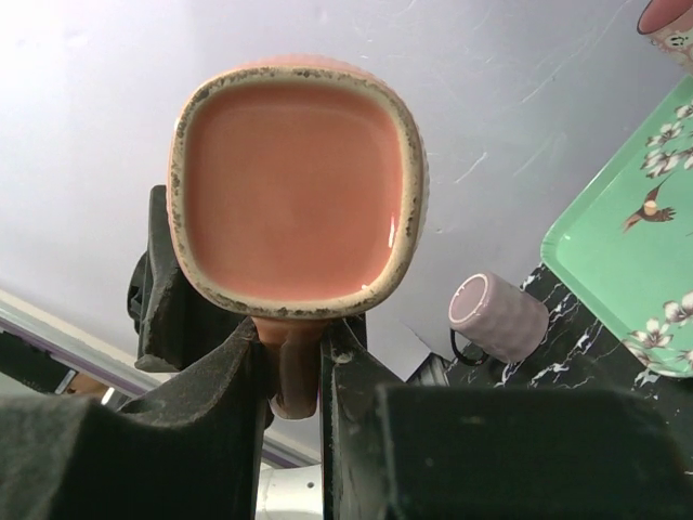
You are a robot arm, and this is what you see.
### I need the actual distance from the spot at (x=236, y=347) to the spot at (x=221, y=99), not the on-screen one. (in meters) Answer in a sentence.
The spot at (x=236, y=347) and the spot at (x=221, y=99) are 0.054 m apart.

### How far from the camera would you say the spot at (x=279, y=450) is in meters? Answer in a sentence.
The camera sees the spot at (x=279, y=450) at a depth of 0.799 m.

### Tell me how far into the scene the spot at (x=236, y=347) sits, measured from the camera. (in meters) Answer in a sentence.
The camera's distance to the spot at (x=236, y=347) comes out to 0.107 m.

